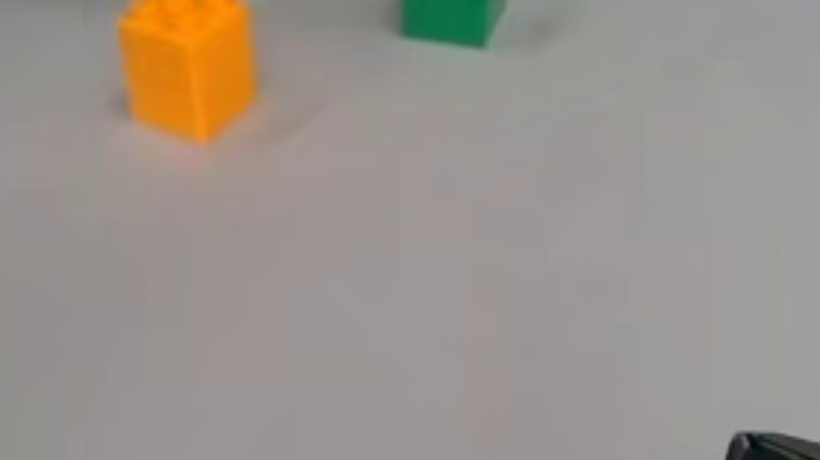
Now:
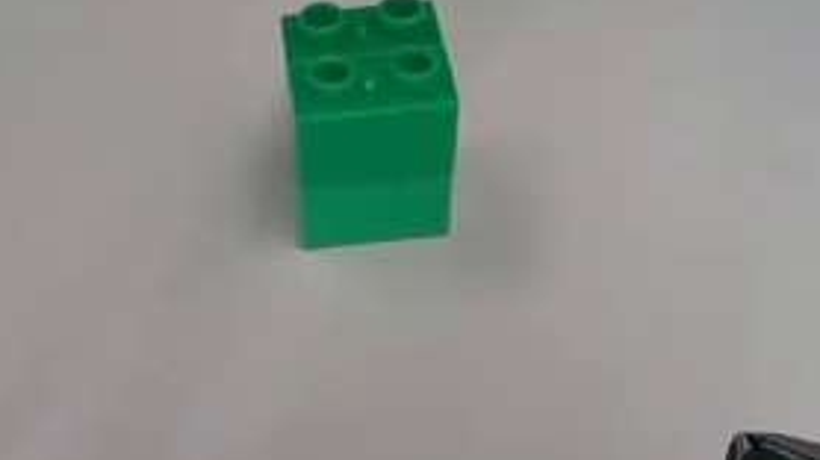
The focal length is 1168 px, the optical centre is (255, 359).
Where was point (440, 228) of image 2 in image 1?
out of view
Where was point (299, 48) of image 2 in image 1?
hidden
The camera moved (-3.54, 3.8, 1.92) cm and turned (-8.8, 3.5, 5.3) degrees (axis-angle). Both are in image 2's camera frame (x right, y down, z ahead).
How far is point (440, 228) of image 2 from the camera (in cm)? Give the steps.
Same point in image 1: out of view, so can't triangulate
Depth by eye ≈ 22.8 cm
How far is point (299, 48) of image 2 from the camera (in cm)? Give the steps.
Same point in image 1: hidden, so can't triangulate
Depth by eye ≈ 21.3 cm
